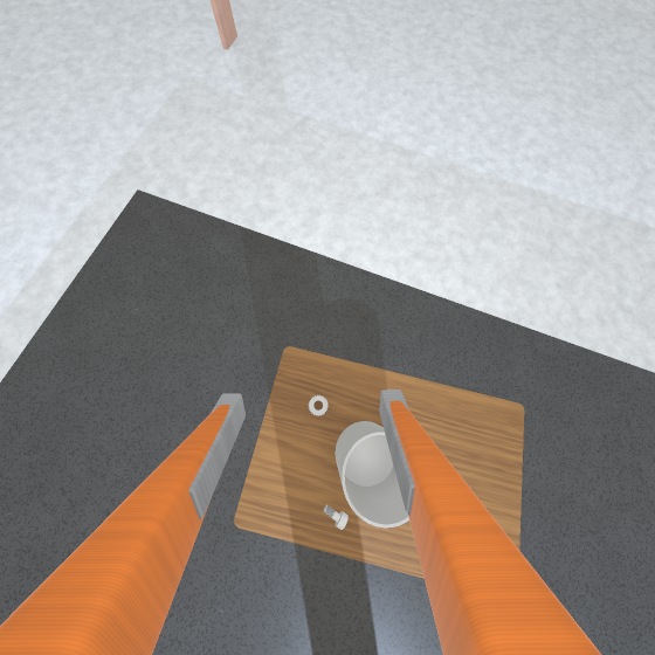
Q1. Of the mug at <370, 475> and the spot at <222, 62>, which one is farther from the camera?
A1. The spot at <222, 62> is the farther one.

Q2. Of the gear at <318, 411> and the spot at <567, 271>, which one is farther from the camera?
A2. The spot at <567, 271> is the farther one.

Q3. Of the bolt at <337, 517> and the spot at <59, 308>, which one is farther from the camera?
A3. The spot at <59, 308> is the farther one.

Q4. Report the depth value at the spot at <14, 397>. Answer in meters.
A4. It's 0.377 m away.

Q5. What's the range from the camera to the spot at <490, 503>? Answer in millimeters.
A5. I'd say 360 mm.

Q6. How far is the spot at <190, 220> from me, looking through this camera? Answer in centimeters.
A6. 46.4 cm.

